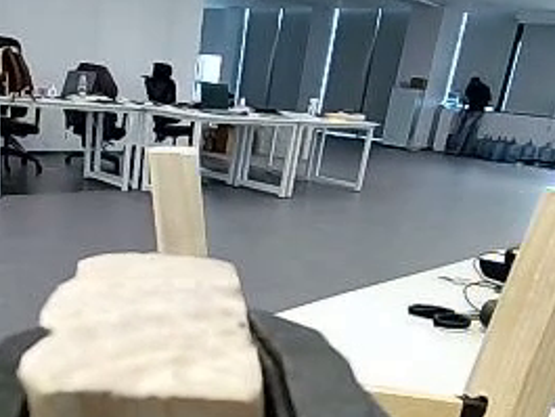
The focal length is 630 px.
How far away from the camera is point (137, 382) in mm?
61

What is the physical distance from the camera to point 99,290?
80 millimetres

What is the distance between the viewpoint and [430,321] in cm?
85.5

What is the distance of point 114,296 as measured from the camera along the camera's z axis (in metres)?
0.079

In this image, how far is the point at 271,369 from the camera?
72mm

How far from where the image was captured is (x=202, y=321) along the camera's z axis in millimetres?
74
